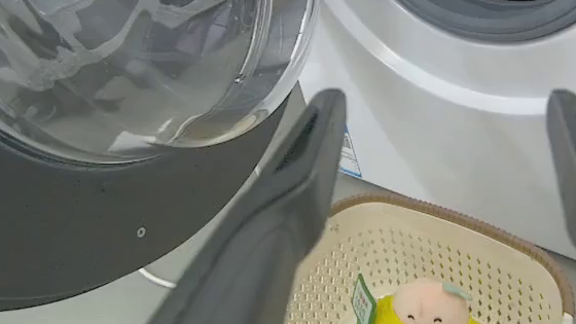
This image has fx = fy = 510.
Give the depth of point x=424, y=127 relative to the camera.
63.0 cm
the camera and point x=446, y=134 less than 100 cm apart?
Yes
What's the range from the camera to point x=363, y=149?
75.7 cm
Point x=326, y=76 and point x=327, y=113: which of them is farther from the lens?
Point x=326, y=76
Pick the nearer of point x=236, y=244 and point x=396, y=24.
Point x=236, y=244
